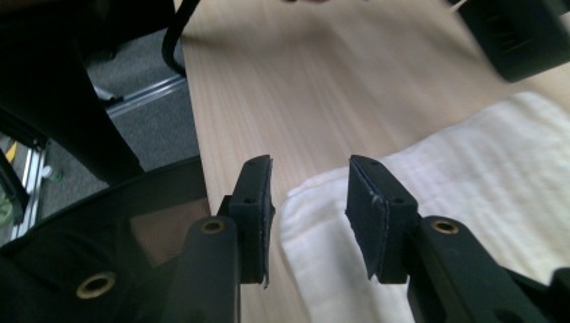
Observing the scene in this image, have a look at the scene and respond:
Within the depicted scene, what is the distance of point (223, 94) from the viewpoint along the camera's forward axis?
21.1cm

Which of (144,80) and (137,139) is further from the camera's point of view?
(144,80)

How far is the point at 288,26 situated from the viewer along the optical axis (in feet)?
0.78

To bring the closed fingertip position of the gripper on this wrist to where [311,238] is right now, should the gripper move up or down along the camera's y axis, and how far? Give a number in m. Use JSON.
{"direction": "down", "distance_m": 0.032}

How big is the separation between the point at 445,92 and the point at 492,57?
65mm

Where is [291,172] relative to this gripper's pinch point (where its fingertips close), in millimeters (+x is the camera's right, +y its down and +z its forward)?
(-5, 0, 55)

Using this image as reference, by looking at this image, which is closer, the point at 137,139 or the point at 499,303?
the point at 499,303

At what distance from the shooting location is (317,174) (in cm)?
16.3

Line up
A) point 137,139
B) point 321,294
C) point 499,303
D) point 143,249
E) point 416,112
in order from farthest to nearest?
point 137,139 → point 143,249 → point 416,112 → point 321,294 → point 499,303

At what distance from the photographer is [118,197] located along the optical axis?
1.226ft

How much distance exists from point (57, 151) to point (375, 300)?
1488 mm

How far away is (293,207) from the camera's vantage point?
155 mm

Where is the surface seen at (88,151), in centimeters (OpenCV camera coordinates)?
(-24.5, -1.2, 36.3)

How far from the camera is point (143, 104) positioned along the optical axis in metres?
1.26

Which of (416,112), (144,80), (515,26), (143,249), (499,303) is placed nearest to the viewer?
(499,303)

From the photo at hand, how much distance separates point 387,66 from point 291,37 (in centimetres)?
8.1

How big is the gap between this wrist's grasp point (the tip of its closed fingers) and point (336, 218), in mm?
45

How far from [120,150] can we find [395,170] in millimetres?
359

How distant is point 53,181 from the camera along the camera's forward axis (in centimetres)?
114.6

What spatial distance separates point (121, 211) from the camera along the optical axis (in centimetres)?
35.9

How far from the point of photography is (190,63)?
0.24 meters

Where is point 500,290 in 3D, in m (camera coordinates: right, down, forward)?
(0.037, 0.022, 0.050)

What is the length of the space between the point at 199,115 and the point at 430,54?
16.1 cm

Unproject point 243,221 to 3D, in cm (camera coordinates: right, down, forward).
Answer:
(-1.0, 1.5, 7.3)

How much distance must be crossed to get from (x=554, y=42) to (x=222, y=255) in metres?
0.13

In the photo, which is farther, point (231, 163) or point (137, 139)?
point (137, 139)

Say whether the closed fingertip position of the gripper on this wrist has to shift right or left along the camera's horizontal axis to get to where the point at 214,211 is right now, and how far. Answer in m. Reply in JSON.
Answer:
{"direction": "left", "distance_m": 0.049}
